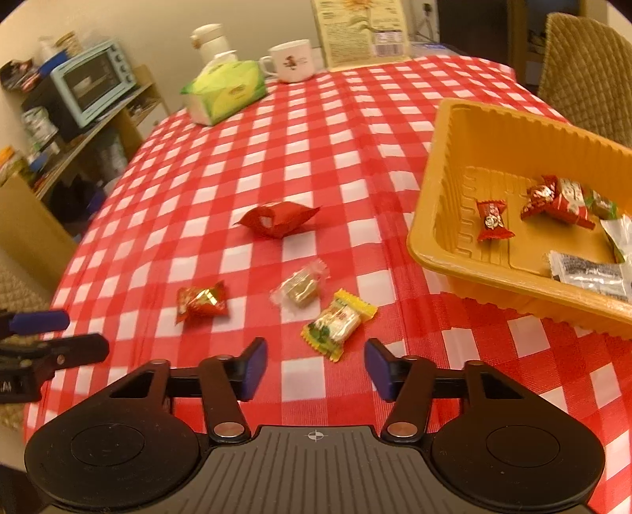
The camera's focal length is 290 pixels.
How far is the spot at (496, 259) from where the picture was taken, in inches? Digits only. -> 7.6
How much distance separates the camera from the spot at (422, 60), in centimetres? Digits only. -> 48.3
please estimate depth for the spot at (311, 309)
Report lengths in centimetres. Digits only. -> 20.6
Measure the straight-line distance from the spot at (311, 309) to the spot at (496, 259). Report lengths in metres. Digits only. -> 0.145
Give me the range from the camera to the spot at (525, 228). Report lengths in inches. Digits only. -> 8.0
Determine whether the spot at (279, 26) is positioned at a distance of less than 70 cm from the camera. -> Nope.
